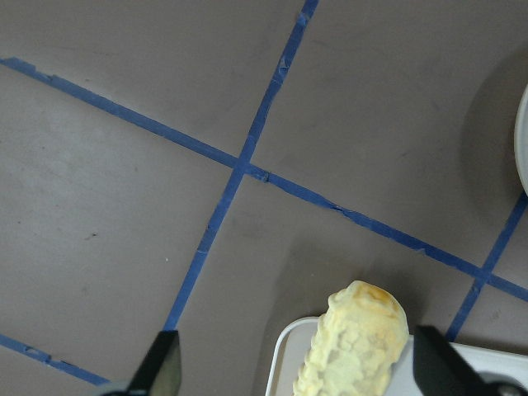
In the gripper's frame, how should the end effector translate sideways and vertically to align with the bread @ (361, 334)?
right 6.1 cm; down 6.0 cm
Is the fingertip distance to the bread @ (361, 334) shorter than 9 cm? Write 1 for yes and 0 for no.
0
